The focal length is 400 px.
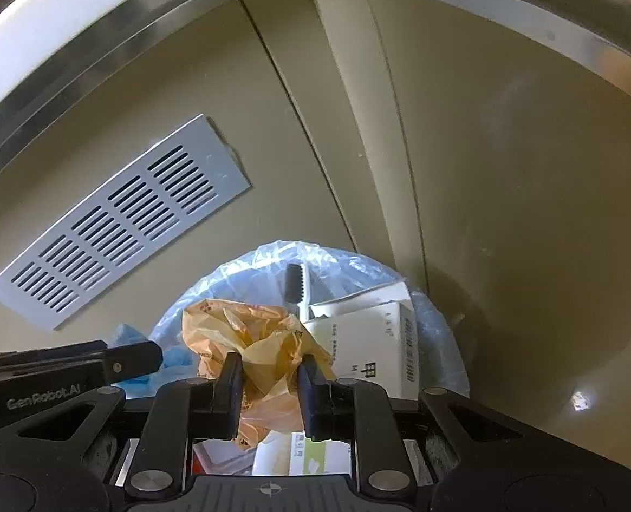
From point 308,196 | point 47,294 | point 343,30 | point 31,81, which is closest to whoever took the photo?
point 31,81

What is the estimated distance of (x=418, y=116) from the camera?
0.228 metres

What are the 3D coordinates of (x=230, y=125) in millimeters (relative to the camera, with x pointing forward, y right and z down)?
(277, -59, -94)

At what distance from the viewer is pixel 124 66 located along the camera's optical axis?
208 millimetres

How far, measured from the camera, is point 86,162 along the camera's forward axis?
0.237 m

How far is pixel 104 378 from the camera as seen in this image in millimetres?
166

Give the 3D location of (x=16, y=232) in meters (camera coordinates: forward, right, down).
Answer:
(0.237, -0.216, -0.019)

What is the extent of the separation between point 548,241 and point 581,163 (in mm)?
60

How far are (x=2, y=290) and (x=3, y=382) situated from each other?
20.5 centimetres

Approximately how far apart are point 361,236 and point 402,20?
0.285 m

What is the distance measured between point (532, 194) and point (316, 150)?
20.0 centimetres

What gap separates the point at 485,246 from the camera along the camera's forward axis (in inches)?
9.85

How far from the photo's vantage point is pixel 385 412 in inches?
3.16

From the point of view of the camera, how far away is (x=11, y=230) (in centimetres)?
23.3

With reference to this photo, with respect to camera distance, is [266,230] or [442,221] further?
[266,230]

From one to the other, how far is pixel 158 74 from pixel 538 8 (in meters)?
0.215

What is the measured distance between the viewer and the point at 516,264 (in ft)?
0.728

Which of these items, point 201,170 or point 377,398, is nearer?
point 377,398

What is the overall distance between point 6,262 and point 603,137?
1.190ft

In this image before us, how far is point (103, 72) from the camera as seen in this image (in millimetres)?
203

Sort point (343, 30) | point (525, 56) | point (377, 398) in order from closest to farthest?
1. point (377, 398)
2. point (525, 56)
3. point (343, 30)

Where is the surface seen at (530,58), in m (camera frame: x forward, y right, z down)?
(0.116, 0.077, -0.069)

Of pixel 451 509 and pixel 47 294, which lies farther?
pixel 47 294
